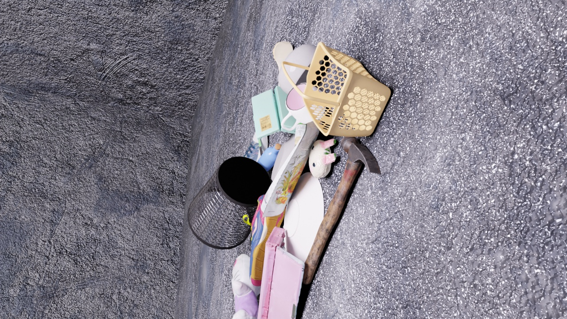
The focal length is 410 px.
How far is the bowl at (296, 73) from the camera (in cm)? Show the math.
Edge pixels: (286, 42), (286, 93)
Physical size parallel to the image plane ≈ 12.6 cm
Size in the image = 93 - 42 = 51 px
Depth = focal length × physical size / size in the image = 410 × 12.6 / 51 = 101.3 cm
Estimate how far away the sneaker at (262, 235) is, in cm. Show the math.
Edge pixels: (264, 195), (257, 286)
Physical size parallel to the image plane ≈ 24.7 cm
Size in the image = √((264 - 257)² + (286 - 195)²) = 91 px
Depth = focal length × physical size / size in the image = 410 × 24.7 / 91 = 111.3 cm
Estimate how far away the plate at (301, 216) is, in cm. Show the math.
Edge pixels: (318, 179), (289, 252)
Physical size parallel to the image plane ≈ 18.8 cm
Size in the image = √((318 - 289)² + (252 - 179)²) = 79 px
Depth = focal length × physical size / size in the image = 410 × 18.8 / 79 = 97.6 cm
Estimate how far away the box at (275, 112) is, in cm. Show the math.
Edge pixels: (277, 86), (284, 132)
Physical size parallel to the image plane ≈ 12.6 cm
Size in the image = √((284 - 277)² + (132 - 86)²) = 47 px
Depth = focal length × physical size / size in the image = 410 × 12.6 / 47 = 109.9 cm
